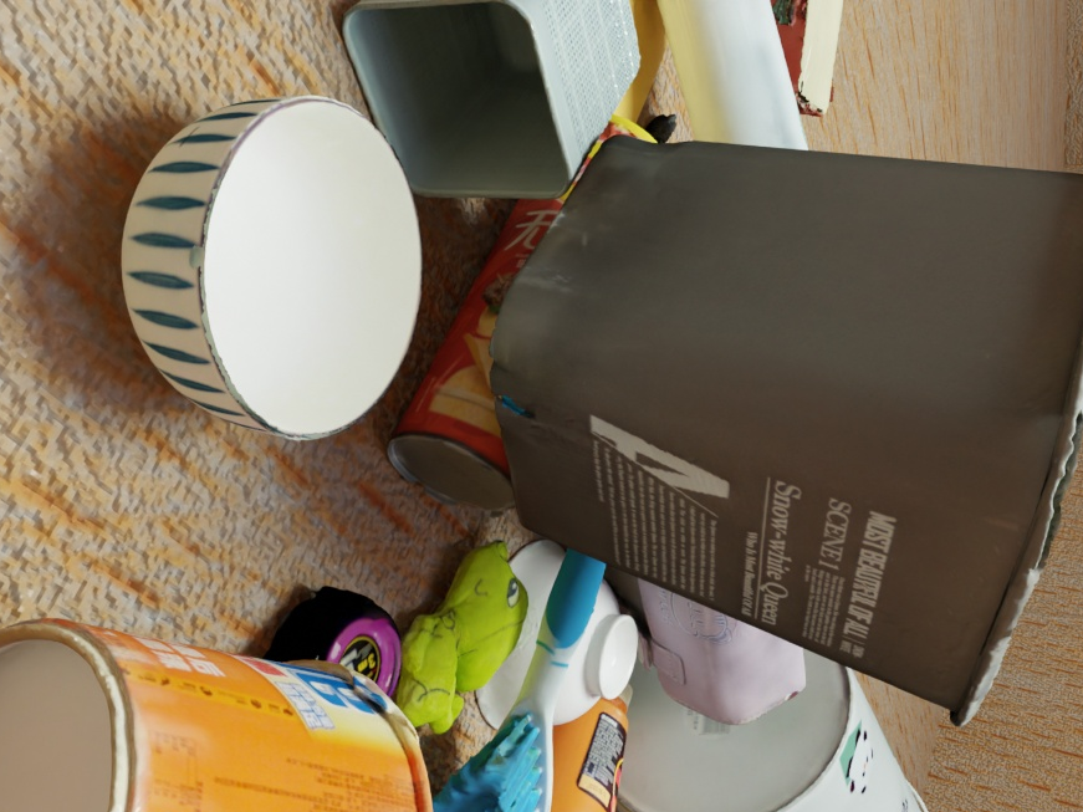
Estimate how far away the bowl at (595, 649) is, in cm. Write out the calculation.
Edges: (554, 543), (554, 726)
Physical size across the view ≈ 10.9 cm
Size in pixels = 726 - 543 = 183 px
Focal length ≈ 1140 px
Depth = focal length · physical size / size in pixels = 1140 · 10.9 / 183 = 67.9 cm
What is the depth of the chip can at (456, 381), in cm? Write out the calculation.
Edges: (616, 115), (451, 504)
Physical size across the view ≈ 21.5 cm
Size in pixels = √((616 - 451)² + (504 - 115)²) = 423 px
Depth = focal length · physical size / size in pixels = 1140 · 21.5 / 423 = 57.9 cm
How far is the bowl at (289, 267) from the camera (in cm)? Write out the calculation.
Edges: (283, 98), (283, 437)
Physical size across the view ≈ 12.0 cm
Size in pixels = 437 - 98 = 339 px
Depth = focal length · physical size / size in pixels = 1140 · 12.0 / 339 = 40.4 cm
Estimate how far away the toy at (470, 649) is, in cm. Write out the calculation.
Edges: (513, 573), (402, 712)
Physical size across the view ≈ 9.3 cm
Size in pixels = √((513 - 402)² + (712 - 573)²) = 178 px
Depth = focal length · physical size / size in pixels = 1140 · 9.3 / 178 = 59.6 cm
